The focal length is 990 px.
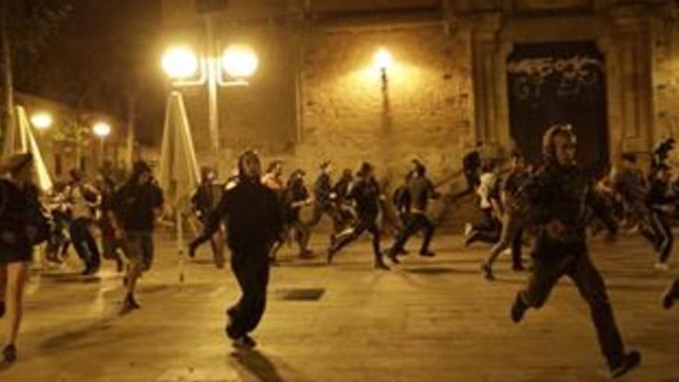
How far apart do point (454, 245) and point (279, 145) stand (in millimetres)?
6472

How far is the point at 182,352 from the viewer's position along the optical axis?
28.1 ft

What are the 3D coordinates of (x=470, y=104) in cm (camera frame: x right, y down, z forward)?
(305, -200, 2297)

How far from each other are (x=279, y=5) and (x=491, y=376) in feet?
58.4

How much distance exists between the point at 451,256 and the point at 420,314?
21.8 ft

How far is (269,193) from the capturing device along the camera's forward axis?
8810mm

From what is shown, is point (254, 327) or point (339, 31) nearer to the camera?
point (254, 327)

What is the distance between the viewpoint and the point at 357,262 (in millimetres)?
16169

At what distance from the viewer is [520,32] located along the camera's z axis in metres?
23.6

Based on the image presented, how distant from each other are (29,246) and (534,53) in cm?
1750

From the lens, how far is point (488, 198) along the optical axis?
54.6ft

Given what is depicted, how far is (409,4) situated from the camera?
917 inches

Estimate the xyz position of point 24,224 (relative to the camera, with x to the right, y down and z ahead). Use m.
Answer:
(-2.75, 0.29, 8.57)

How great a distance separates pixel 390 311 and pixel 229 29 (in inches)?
578

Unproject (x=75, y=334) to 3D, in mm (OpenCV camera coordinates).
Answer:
(-2600, 1411, 9660)

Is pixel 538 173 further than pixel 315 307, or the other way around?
pixel 315 307

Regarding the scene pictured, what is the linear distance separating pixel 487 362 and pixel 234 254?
94.7 inches

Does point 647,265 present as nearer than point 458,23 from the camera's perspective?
Yes

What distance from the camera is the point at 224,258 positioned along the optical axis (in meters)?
16.5

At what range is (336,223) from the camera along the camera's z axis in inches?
768

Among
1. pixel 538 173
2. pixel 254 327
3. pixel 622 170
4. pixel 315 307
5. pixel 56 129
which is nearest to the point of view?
pixel 538 173

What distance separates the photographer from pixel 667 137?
74.3ft

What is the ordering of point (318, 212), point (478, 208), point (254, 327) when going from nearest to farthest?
point (254, 327) → point (318, 212) → point (478, 208)
